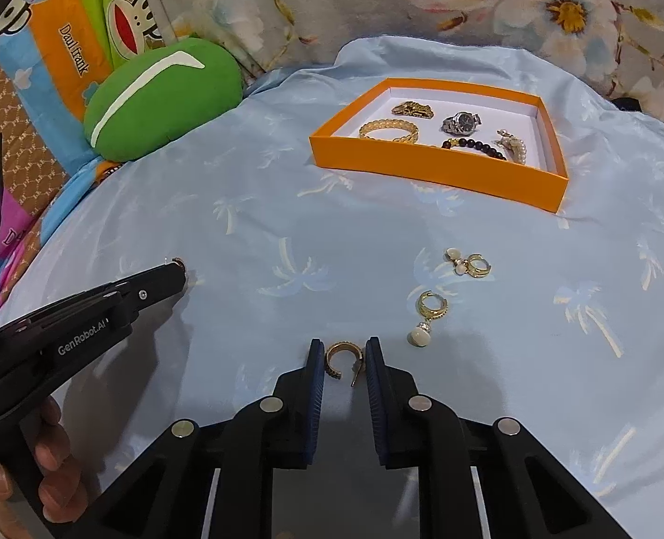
Which sits in front relative to the camera, the surface at (131,99) or the surface at (440,423)? Format: JSON
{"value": "surface at (440,423)"}
Could you check which is nearer to the camera, the surface at (321,367) or the surface at (172,309)? Format: JSON
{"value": "surface at (321,367)"}
quick q: the surface at (203,446) under 3.9 in from the cam? Format: JSON
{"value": true}
Which is the closer of the two, the surface at (478,272) or the surface at (124,187)? Format: JSON
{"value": "surface at (478,272)"}
What's the length of the vector from the surface at (131,99) to the surface at (321,367) (inches)? Format: JSON
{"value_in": 23.3}
What distance is there between the surface at (124,187) and the surface at (203,446) (inches)? Format: JSON
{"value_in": 17.2}
